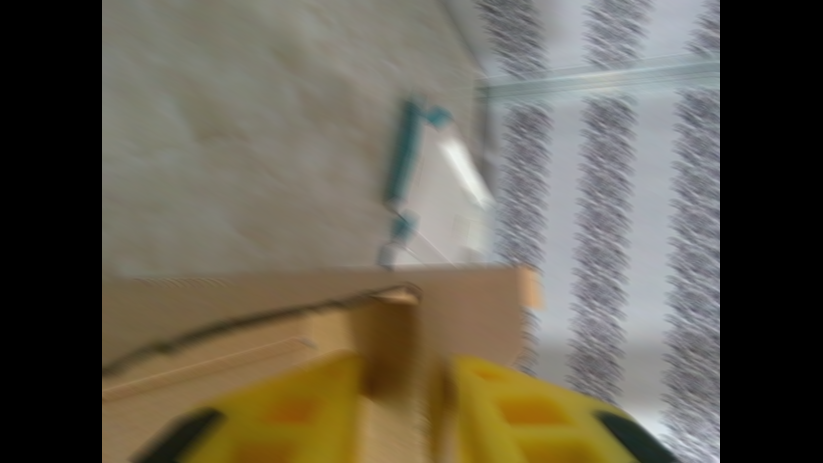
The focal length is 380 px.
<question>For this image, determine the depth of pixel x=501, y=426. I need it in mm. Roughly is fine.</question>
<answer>I'd say 60 millimeters.</answer>
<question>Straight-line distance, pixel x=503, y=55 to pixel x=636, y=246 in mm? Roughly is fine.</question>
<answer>It comes to 374 millimeters.</answer>
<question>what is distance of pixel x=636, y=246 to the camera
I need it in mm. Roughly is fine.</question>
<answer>It's roughly 601 millimeters from the lens.</answer>
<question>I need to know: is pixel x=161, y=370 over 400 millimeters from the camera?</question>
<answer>no</answer>
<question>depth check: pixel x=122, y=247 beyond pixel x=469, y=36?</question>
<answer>no</answer>
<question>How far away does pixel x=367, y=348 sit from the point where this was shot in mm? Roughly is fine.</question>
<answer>It's roughly 93 millimeters from the lens.</answer>
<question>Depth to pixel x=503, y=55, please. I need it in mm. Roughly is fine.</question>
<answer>Somewhere near 613 millimeters.</answer>
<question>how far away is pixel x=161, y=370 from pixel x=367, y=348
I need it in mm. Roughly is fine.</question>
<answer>I get 143 millimeters.</answer>
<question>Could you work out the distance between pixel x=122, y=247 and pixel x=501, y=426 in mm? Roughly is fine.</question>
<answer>Close to 175 millimeters.</answer>
